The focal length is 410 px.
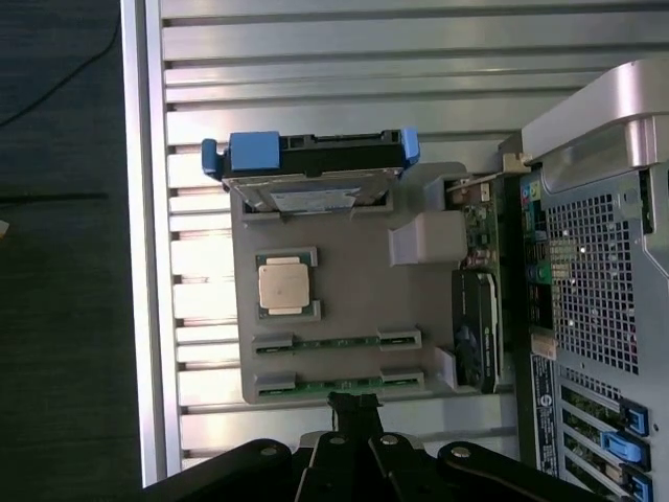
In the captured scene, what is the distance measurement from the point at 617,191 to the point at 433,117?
0.601 ft

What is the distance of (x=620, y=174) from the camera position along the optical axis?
24.5 centimetres

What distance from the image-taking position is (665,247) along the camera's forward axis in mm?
231

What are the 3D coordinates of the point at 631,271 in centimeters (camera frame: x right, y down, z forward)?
(17.6, 0.9, 24.1)

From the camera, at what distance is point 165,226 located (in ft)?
1.238

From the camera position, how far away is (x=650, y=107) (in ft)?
0.720

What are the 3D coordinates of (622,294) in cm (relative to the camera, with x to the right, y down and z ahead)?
(17.9, 2.4, 25.2)

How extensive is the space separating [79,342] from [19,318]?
7.75 inches

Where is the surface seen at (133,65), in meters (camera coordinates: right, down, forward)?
(-0.187, -0.178, 0.380)

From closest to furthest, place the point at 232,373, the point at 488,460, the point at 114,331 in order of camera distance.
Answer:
the point at 488,460, the point at 232,373, the point at 114,331

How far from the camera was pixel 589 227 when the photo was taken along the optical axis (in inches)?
11.05

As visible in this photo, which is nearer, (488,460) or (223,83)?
(488,460)

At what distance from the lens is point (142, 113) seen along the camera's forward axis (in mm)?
380

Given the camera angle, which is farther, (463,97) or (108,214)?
(108,214)

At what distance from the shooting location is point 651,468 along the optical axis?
0.235m

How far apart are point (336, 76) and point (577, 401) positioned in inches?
13.69

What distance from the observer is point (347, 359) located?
0.369m

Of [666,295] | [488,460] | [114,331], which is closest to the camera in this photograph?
[488,460]

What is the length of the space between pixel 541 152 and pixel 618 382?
0.542 ft

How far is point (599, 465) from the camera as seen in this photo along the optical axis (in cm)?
30.6

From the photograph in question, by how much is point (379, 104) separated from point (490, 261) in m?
0.184

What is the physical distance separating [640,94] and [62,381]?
1440 millimetres

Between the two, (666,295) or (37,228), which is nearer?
(666,295)
